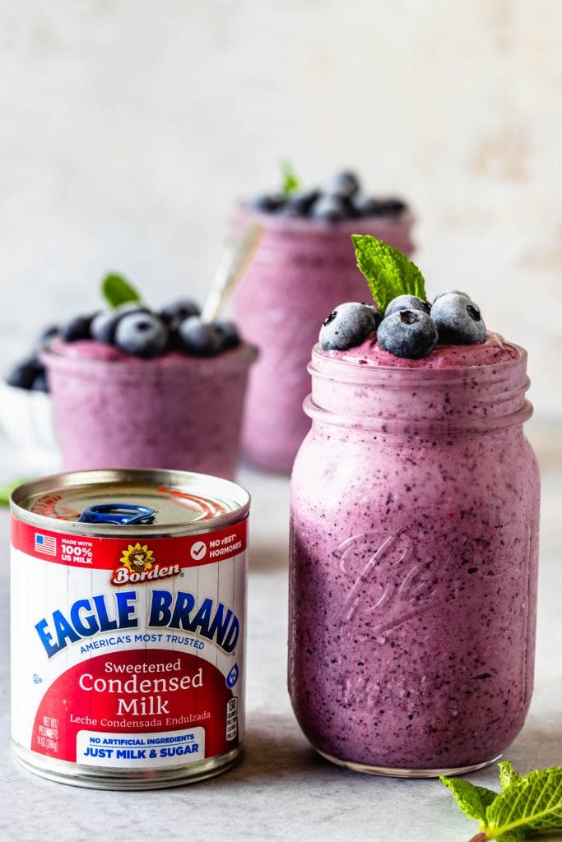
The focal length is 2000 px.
Estimate the true distance between the metal can lid at (131, 501) and the mint sprig at (387, 270). [centimetres]
11.0

Depth to the metal can lid at (131, 501), please. [centimetres]
64.2

How long would a straight line from the spot at pixel (70, 625) to the can of condensed milk at (127, 626) be in centimetres?
1.8

Depth of the mint sprig at (387, 270) from the viewer in centimetres?
62.9

depth from camera for the spot at pixel (231, 494)
[centimetres]
63.8

